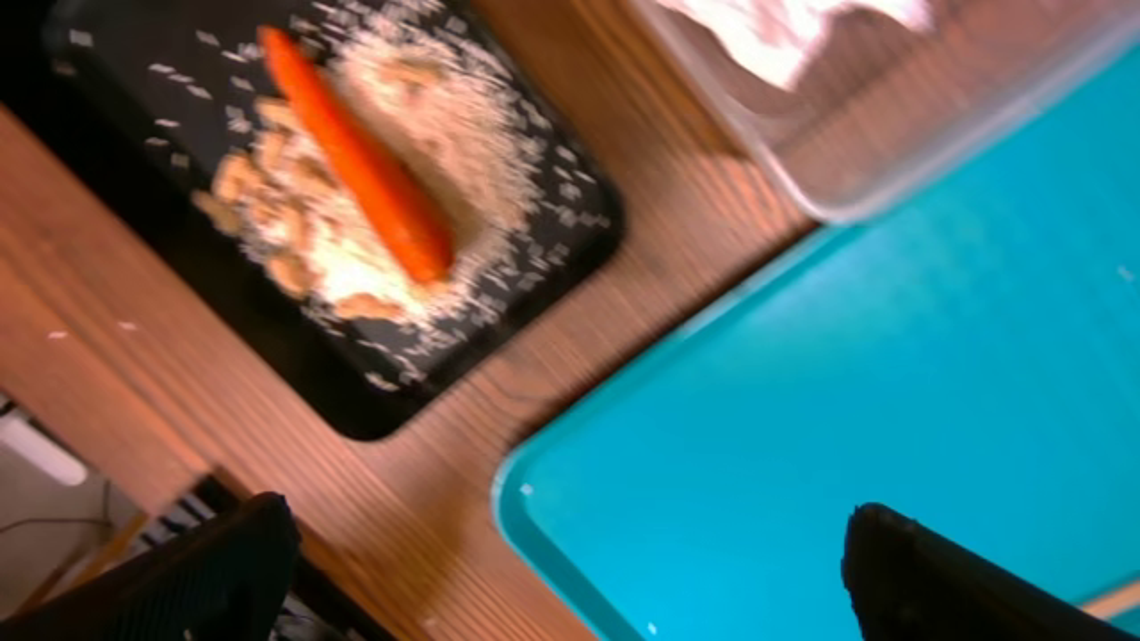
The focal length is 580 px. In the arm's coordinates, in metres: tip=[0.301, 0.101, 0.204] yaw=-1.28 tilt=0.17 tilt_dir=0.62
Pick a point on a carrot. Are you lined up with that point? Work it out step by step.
Carrot: pixel (401, 210)
Where the gripper would land: (593, 269)
Gap right in the picture: about -0.086 m
Gap up in the picture: about 0.031 m
Picture right, in the arm's axes = (cos(yaw), sin(yaw)) = (cos(-1.28), sin(-1.28)) = (0.287, -0.958)
Picture up, in the arm's axes = (-sin(yaw), cos(yaw)) = (0.958, 0.287)
Move = gap right * picture right + gap up * picture up = -0.086 * (0.287, -0.958) + 0.031 * (0.958, 0.287) = (0.005, 0.091) m
Goal = tip + move = (0.301, 0.101) + (0.005, 0.091) = (0.306, 0.192) m
Length of the move = sqrt(0.005^2 + 0.091^2) = 0.091 m
Lined up (within 0.02 m)? 0.091 >= 0.02, so no
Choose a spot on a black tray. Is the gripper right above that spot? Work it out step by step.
Black tray: pixel (139, 32)
Where the gripper would land: (593, 269)
Gap right in the picture: about -0.219 m
Gap up in the picture: about 0.110 m
Picture right, in the arm's axes = (cos(yaw), sin(yaw)) = (cos(-1.28), sin(-1.28)) = (0.287, -0.958)
Picture up, in the arm's axes = (-sin(yaw), cos(yaw)) = (0.958, 0.287)
Move = gap right * picture right + gap up * picture up = -0.219 * (0.287, -0.958) + 0.110 * (0.958, 0.287) = (0.043, 0.241) m
Goal = tip + move = (0.301, 0.101) + (0.043, 0.241) = (0.344, 0.342) m
Length of the move = sqrt(0.043^2 + 0.241^2) = 0.245 m
Lined up (within 0.02 m)? 0.245 >= 0.02, so no
